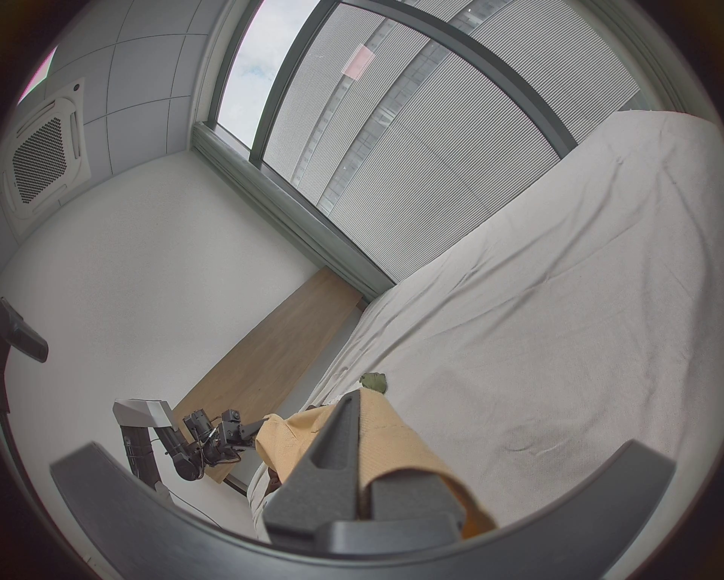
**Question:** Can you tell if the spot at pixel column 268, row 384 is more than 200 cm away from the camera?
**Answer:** No

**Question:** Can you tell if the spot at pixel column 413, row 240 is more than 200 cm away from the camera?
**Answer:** No

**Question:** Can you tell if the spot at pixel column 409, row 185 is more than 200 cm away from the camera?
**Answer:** No

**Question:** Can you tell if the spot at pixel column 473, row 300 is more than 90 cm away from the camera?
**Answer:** No

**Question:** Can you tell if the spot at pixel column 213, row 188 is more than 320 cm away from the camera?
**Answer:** No

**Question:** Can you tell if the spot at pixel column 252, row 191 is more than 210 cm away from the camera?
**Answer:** No

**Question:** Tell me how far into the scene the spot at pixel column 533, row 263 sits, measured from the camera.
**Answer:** 37.3 cm

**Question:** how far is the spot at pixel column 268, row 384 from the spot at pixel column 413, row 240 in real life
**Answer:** 120.5 cm

